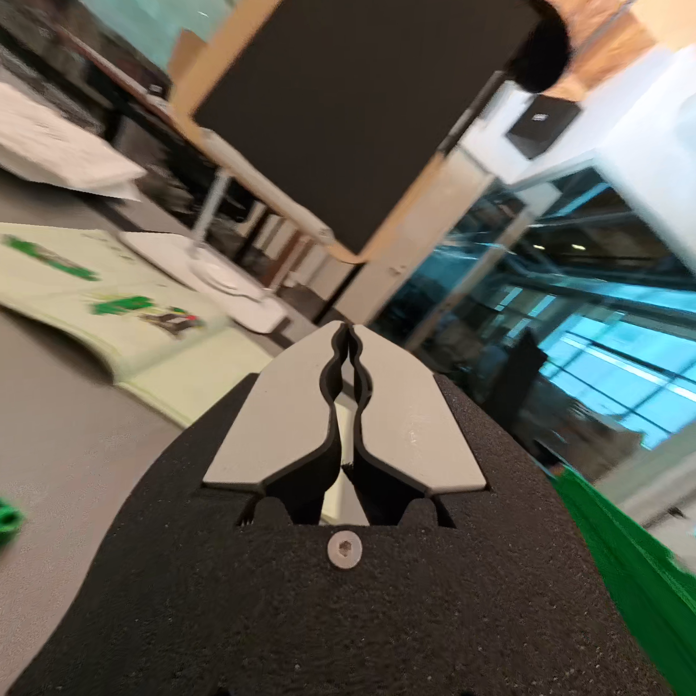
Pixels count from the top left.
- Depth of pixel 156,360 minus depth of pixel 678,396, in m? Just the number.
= -3.35
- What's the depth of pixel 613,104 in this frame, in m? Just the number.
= 2.36
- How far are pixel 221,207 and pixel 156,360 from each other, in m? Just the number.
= 2.39
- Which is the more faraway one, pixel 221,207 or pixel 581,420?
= pixel 581,420
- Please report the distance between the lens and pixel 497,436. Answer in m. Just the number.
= 0.07
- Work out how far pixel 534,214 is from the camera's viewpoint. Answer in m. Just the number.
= 3.48
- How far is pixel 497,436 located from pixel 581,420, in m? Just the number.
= 4.57
